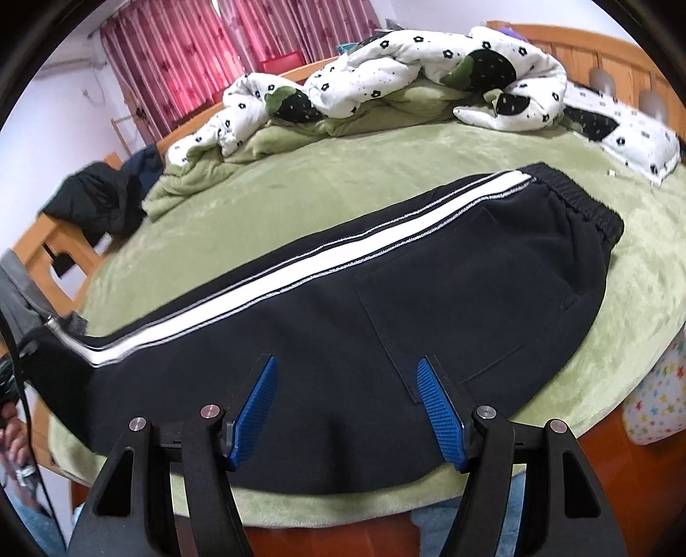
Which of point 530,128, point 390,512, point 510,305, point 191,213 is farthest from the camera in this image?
point 191,213

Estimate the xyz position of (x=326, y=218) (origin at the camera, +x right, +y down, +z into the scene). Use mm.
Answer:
(-34, -113, 394)

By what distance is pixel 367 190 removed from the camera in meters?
0.417

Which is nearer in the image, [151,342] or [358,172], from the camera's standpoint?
[151,342]

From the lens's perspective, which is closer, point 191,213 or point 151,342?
point 151,342

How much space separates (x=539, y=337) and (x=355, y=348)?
0.505 ft

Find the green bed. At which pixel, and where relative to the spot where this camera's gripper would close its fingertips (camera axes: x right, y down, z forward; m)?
[386, 163], offset (0.074, -0.288, 0.342)

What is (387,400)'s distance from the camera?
184 millimetres

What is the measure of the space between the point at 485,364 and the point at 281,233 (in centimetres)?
34.1

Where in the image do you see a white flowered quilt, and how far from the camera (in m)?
(386, 77), 0.496 m

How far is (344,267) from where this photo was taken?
0.949 ft

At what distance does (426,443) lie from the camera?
0.155 m

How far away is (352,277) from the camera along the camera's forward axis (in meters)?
0.276

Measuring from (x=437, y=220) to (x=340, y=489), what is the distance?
27.9cm

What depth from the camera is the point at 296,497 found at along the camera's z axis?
0.532ft

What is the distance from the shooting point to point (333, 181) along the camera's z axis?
0.476m

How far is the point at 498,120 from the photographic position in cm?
46.1

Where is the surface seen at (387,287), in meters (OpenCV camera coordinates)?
(0.038, -0.004, 0.253)

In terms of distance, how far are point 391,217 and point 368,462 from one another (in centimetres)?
26.3
